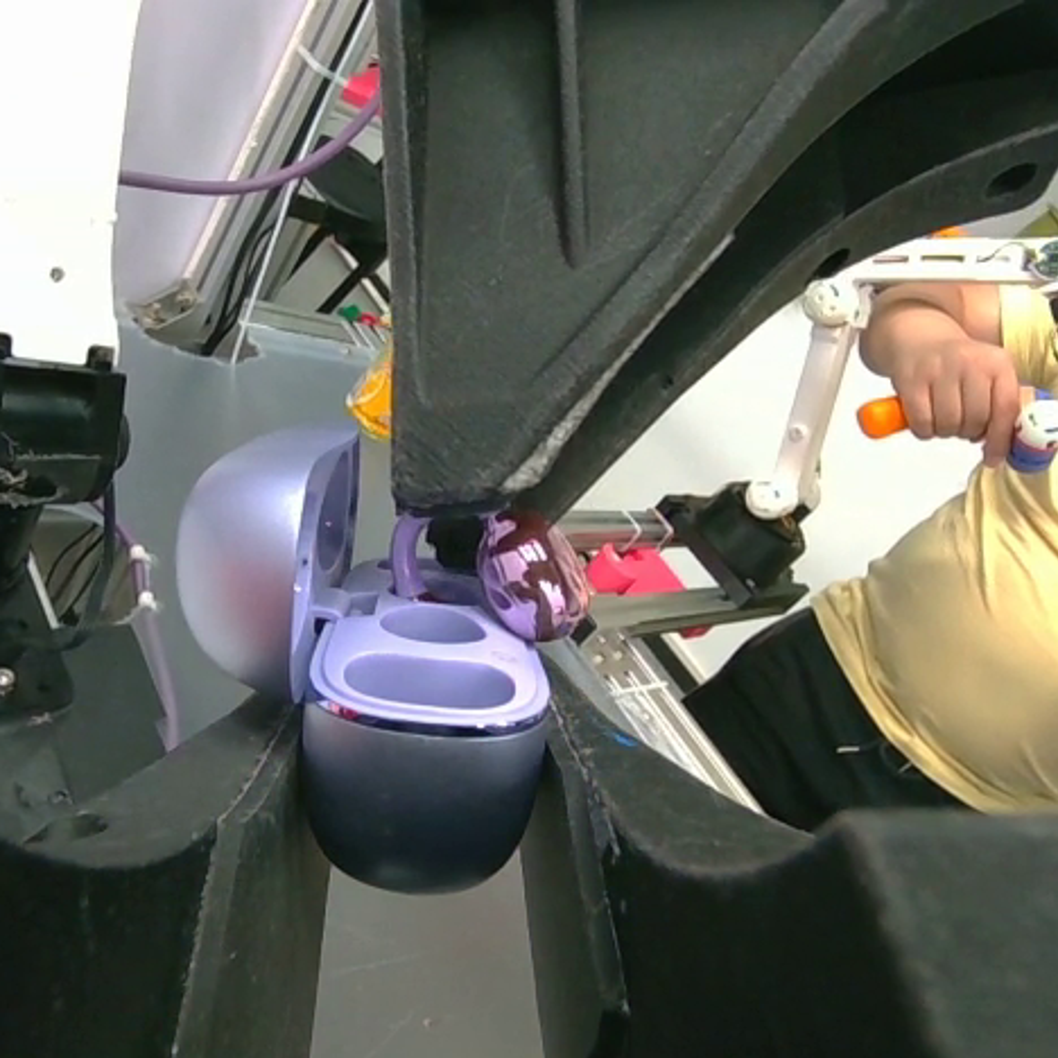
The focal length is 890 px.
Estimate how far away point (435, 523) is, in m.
0.121
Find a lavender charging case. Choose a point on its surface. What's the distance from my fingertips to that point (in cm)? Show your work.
Where the fingertips would meet: pixel (426, 658), depth ≈ 14.9 cm
Lavender charging case: pixel (419, 695), depth ≈ 9.6 cm
Forward = object depth - fingertip depth = 9.6 - 14.9 = -5.3 cm
Right of the fingertips ≈ 0.0 cm
Down from the fingertips ≈ -0.2 cm
Distance = sqrt(forward^2 + right^2 + down^2) = sqrt((-5.3)^2 + 0.0^2 + (-0.2)^2) = 5.3 cm
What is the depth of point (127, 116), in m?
0.629
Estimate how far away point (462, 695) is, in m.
0.097
